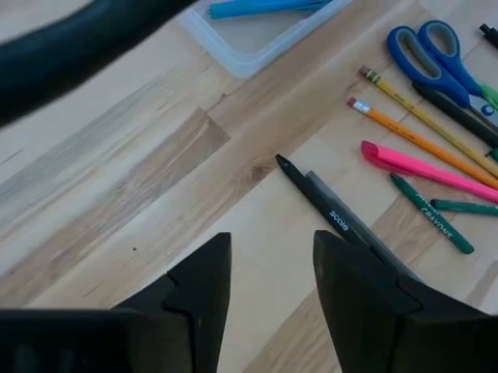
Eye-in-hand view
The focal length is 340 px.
**Question:** If the grey pen at [362, 231] were nudged slightly to the left from the camera's view, would the grey pen at [362, 231] and the green pen at [443, 205] end up closer together or further apart?
**Answer:** Further apart

**Question:** If a crop mistakenly cut the grey pen at [362, 231] out of the photo, which half was removed, left or right?
**Answer:** Right

**Question:** If the wrist camera were remounted upside down, on which side of the gripper would the green pen at [443, 205] show up in its photos, right or left?
**Answer:** Left

